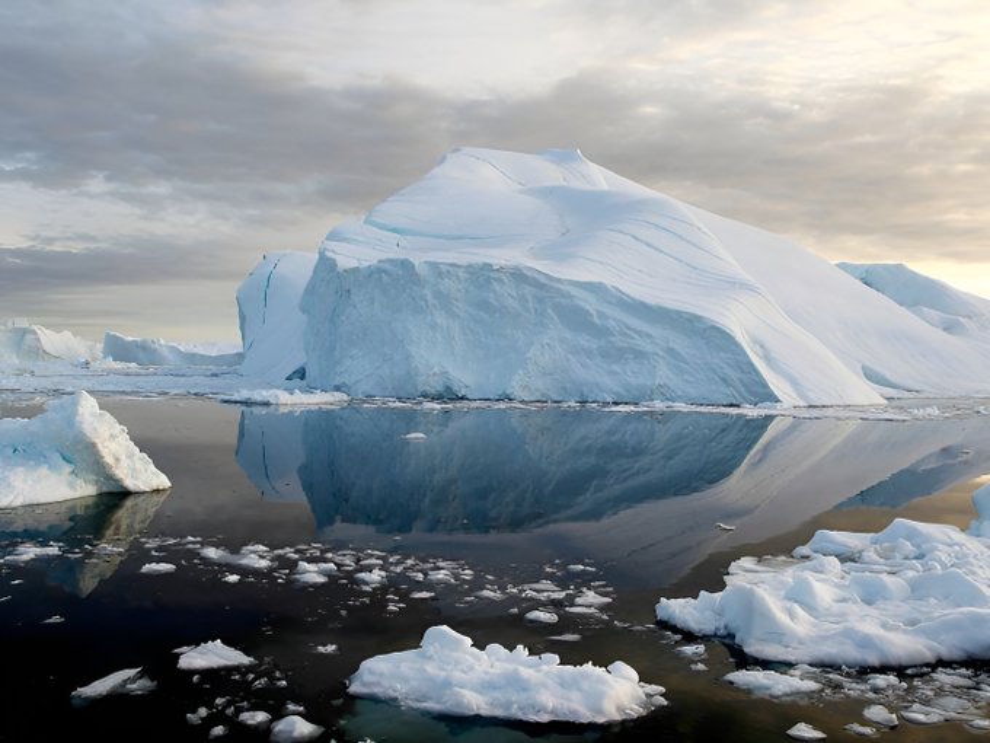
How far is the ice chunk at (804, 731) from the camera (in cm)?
383.8
